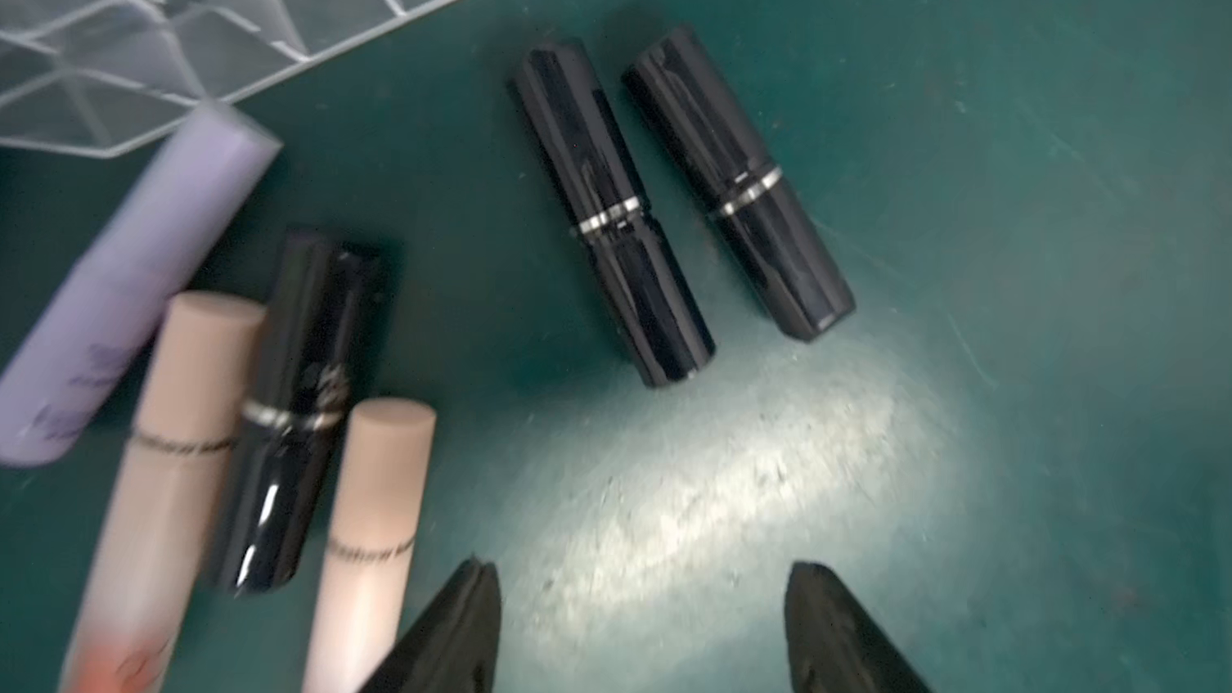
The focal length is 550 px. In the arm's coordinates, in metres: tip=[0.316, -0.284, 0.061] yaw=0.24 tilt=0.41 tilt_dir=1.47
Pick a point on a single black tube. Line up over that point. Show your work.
Single black tube: at (294, 420)
Going straight down, the gripper lands at: (615, 469)
Gap right in the picture ≈ -0.071 m
Gap up in the picture ≈ 0.021 m
Picture right, in the arm's axes = (cos(yaw), sin(yaw)) = (cos(0.24), sin(0.24)) = (0.971, 0.238)
Picture up, in the arm's axes = (-sin(yaw), cos(yaw)) = (-0.238, 0.971)
Move = gap right · picture right + gap up · picture up = -0.071 · (0.971, 0.238) + 0.021 · (-0.238, 0.971) = (-0.074, 0.003) m
Goal = tip + move = (0.316, -0.284) + (-0.074, 0.003) = (0.242, -0.281) m
Distance to move = √((-0.074)² + 0.003²) = 0.074 m
Lined up to begin with (within 0.02 m)? 0.074 ≥ 0.02, so no
